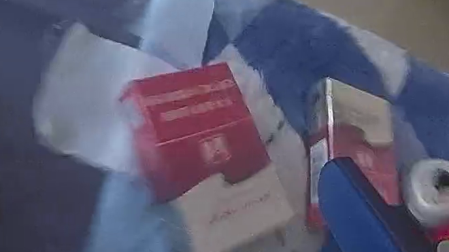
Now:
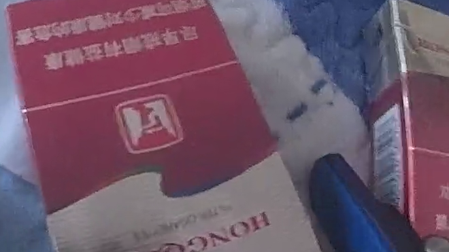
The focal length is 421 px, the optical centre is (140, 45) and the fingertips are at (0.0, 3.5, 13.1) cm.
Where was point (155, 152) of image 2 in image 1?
[220, 163]
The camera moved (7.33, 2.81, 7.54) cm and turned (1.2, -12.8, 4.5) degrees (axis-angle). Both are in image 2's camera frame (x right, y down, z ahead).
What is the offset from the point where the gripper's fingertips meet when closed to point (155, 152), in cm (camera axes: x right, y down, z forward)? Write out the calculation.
Match in image 1: (220, 163)
Lens distortion: small
Without the rotation = (220, 163) rotated by (-1.2, 12.8, -4.5) degrees = (335, 171)
Shift in x = 335 − 155 = 180 px
Pixels from centre = 335 − 140 = 195 px
Depth = (focal length × move right − pixels from centre × move ahead) / shift = (421 × 7.33 − 195 × 7.54) / 180 = (3085.93 − 1470.3) / 180 = 1615.63 / 180 = 9.0 cm
Right of the camera = (x − centre x) × depth / focal length = (155 − 140) × 9.0 / 421 = 0.3 cm
Down from the camera = (y − centre y) × depth / focal length = (152 − 45) × 9.0 / 421 = 2.3 cm
From the fingertips = (right, down, depth) − fingertips = (0.3, 2.3, 9.0) − (0.0, 3.5, 13.1) = (0.3, -1.2, -4.1) cm
Between the fingers? no
